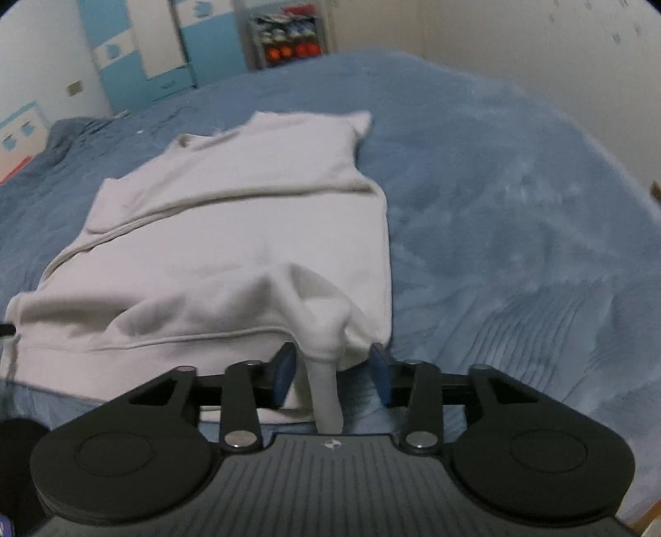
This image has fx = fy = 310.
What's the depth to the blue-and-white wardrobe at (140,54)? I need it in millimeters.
By my estimate, the blue-and-white wardrobe at (140,54) is 1504 mm from the camera.
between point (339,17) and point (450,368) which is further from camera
Of point (339,17) and point (450,368), the one sitting further away is point (339,17).
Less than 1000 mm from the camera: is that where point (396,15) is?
No
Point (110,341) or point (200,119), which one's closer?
Checking point (200,119) against point (110,341), the one with less depth is point (110,341).
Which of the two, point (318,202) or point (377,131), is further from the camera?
Of point (318,202) and point (377,131), the camera is farther from point (377,131).
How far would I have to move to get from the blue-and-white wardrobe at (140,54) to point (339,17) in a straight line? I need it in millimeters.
Straight-line distance, the blue-and-white wardrobe at (140,54) to point (339,17): 1661 mm.
